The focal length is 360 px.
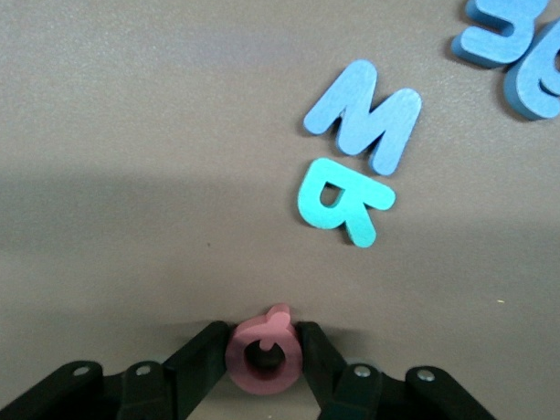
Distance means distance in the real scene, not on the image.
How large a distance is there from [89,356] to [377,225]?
0.134 meters

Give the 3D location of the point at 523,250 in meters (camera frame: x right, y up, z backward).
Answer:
(0.100, -0.017, -0.142)

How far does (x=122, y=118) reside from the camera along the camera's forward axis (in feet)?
0.446

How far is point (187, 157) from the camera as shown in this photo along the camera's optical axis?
13.8cm

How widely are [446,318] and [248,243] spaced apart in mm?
89

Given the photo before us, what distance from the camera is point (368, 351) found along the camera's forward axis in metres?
0.150

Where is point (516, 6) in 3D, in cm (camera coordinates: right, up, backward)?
(8.2, 7.1, -12.2)

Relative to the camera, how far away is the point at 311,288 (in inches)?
5.72

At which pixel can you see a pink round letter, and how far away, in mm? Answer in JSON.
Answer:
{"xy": [265, 352], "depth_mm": 146}

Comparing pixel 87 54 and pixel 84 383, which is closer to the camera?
pixel 84 383

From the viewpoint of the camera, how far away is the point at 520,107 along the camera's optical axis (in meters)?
0.129

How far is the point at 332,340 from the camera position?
14.9cm

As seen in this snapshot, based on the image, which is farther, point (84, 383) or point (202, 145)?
point (202, 145)

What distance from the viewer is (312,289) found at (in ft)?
0.477

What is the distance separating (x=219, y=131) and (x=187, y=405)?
93mm

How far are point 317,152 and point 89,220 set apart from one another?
3.72 inches

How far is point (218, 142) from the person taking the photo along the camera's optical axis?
0.137m

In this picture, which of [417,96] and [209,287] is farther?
[209,287]
